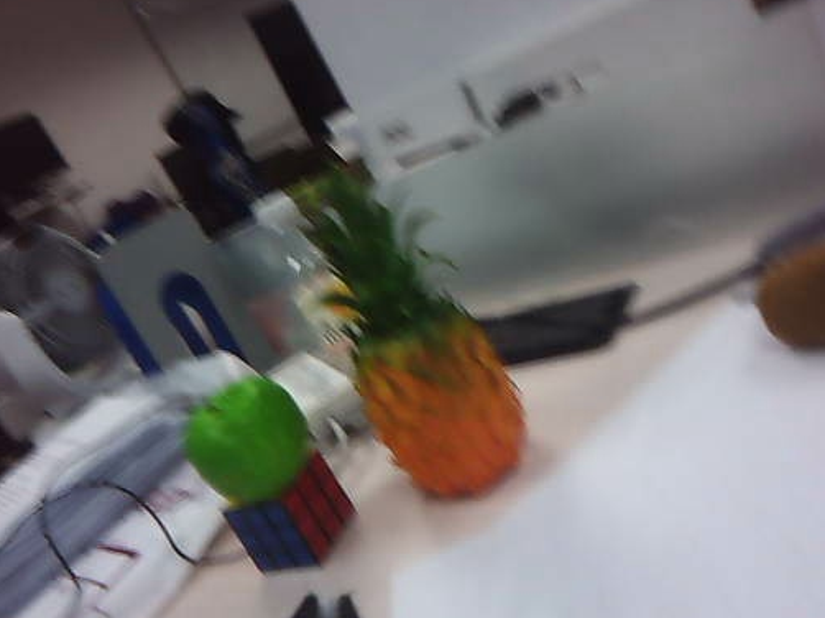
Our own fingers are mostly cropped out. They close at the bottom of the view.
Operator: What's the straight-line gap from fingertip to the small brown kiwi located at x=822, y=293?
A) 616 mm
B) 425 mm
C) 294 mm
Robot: B) 425 mm
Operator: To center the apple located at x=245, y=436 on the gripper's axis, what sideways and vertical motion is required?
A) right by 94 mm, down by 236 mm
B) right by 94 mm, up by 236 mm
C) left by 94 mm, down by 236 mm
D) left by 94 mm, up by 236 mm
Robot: C) left by 94 mm, down by 236 mm
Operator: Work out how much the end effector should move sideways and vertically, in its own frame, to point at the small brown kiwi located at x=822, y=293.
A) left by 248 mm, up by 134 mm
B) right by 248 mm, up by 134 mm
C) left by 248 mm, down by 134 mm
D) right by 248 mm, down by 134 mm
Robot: D) right by 248 mm, down by 134 mm
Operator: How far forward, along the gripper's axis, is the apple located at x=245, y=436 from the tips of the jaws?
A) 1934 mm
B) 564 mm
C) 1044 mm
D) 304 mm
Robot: D) 304 mm
